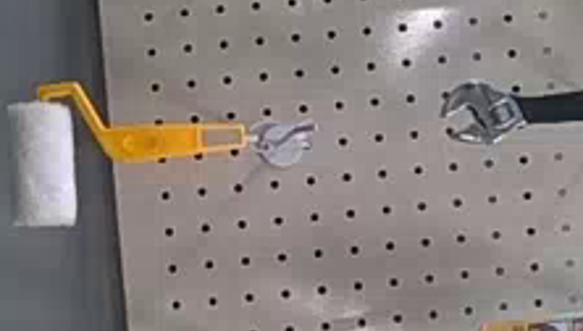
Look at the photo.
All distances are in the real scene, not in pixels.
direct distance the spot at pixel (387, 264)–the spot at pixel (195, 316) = 0.157m.
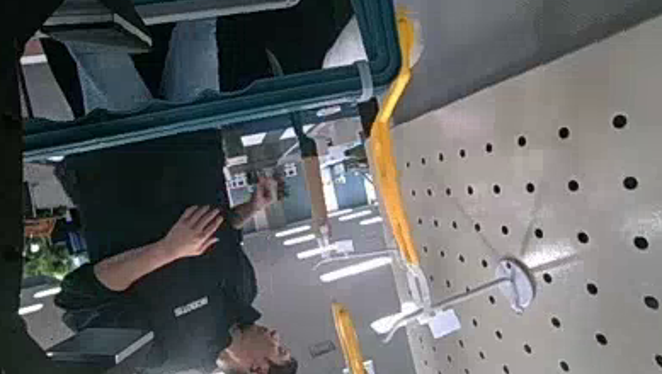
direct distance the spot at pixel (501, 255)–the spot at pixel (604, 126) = 0.117m.
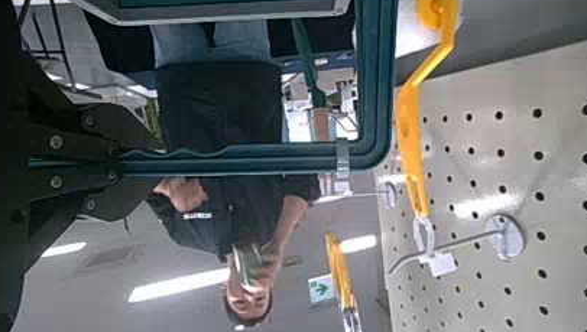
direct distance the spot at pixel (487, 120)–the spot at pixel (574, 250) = 0.105m.
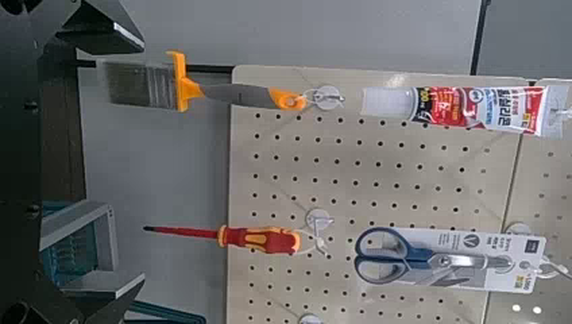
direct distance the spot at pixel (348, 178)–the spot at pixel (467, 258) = 0.170m.
